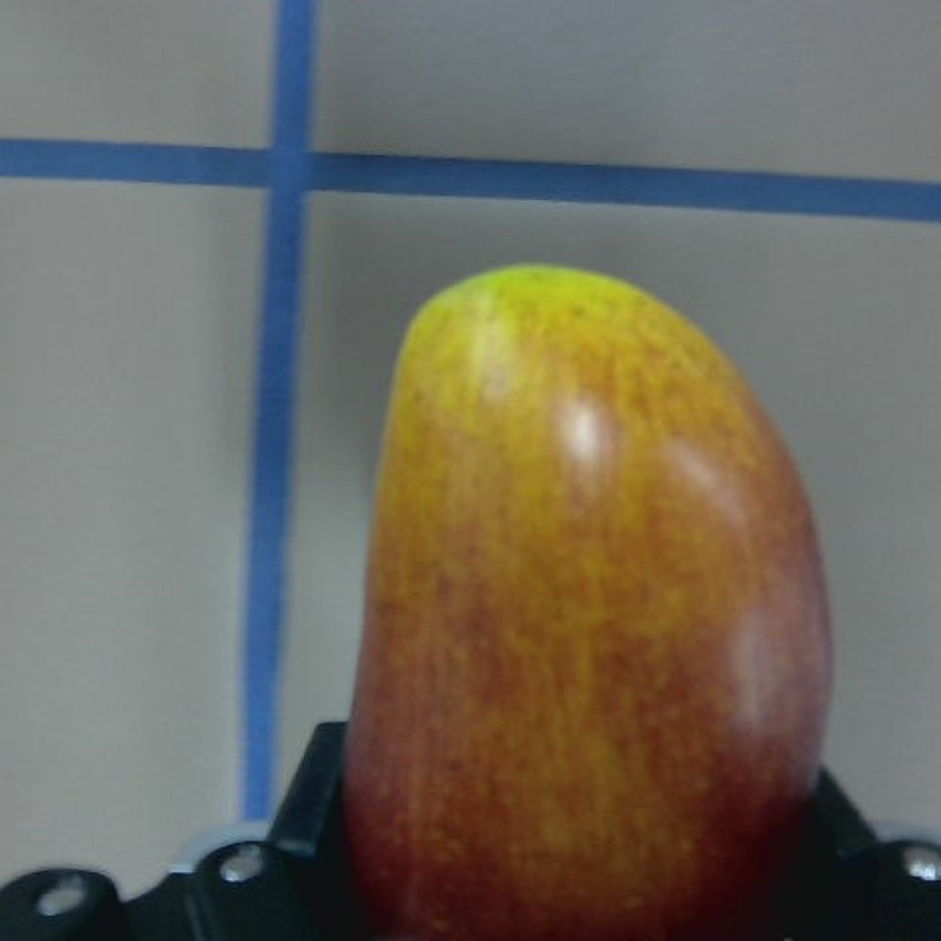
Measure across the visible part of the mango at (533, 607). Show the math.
Real size ~ 6.5 cm
Endpoints: (366, 590), (828, 639)
Size in pixels = sqrt((828 - 366)**2 + (639 - 590)**2) = 465 px
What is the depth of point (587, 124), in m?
0.23
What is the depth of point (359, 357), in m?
0.23
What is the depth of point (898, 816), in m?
0.26
